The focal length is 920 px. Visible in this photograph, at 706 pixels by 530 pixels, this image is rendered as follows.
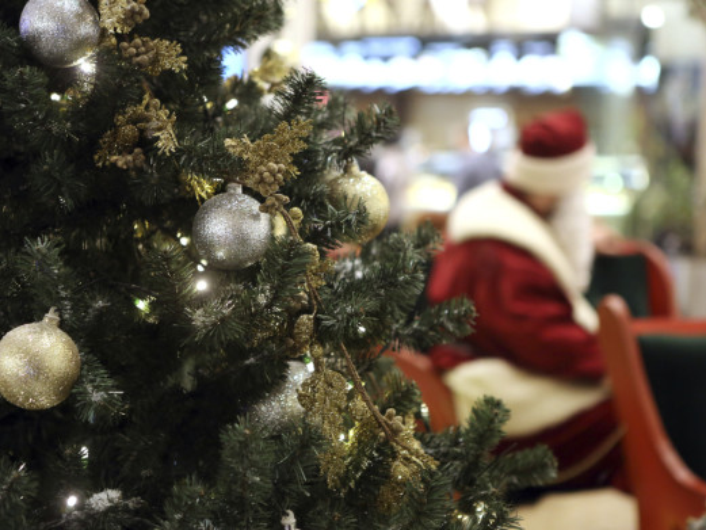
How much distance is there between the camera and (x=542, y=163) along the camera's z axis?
3.68m

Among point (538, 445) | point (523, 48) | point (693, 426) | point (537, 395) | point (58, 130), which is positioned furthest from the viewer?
point (523, 48)

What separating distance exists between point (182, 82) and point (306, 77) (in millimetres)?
173

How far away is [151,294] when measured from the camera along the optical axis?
1.10 metres

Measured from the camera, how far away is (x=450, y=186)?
1023 centimetres

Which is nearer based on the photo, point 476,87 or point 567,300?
point 567,300

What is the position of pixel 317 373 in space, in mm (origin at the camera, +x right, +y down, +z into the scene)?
(-42, 128, 1085)

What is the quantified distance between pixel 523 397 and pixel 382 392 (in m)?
2.14

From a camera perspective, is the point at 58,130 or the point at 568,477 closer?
the point at 58,130

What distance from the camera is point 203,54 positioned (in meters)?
1.16

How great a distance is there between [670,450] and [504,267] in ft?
3.82

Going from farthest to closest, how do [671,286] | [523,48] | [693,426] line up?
[523,48] > [671,286] > [693,426]

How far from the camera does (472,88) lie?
11842 mm

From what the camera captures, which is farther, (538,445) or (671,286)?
(671,286)

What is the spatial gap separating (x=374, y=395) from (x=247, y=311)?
0.35 m

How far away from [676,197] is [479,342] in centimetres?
407

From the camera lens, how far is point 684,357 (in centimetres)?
242

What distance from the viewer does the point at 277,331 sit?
1.10 metres

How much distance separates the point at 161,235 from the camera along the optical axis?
120 centimetres

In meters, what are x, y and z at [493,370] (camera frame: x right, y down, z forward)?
(0.52, 0.39, 3.37)

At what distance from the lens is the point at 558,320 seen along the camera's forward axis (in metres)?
3.42

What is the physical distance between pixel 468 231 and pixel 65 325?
2669 mm

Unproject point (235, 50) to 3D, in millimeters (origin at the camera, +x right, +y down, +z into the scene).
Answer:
(-160, -290, 1239)
